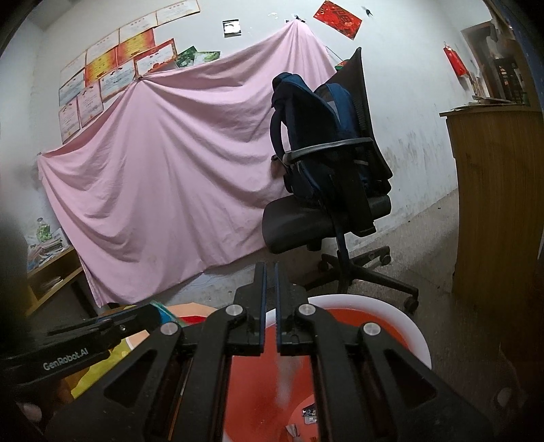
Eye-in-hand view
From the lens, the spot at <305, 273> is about 47.7 inches away.
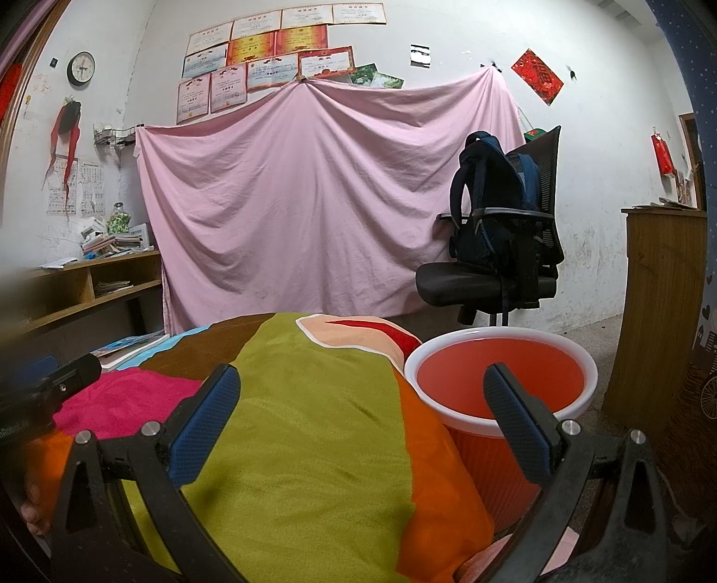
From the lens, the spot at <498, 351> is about 17.8 inches away.
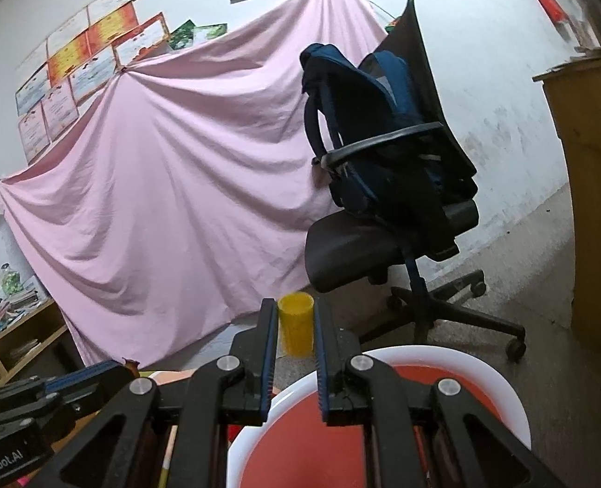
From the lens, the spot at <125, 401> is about 2.2 inches away.
